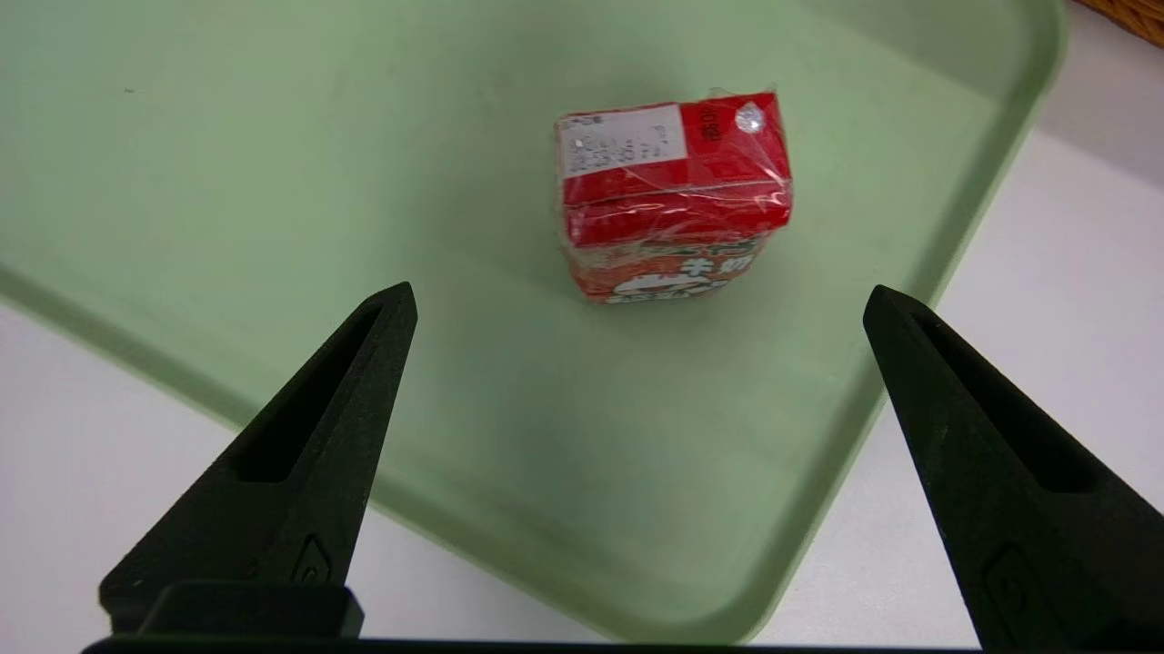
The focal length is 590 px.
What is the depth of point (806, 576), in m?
0.205
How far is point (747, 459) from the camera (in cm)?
20.6
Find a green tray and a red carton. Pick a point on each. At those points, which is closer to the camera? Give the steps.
Green tray: pixel (276, 155), depth ~ 21.4 cm
Red carton: pixel (673, 169), depth ~ 11.7 cm
Compare the depths: 11.7 < 21.4
Closer: red carton
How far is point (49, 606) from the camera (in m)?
0.215
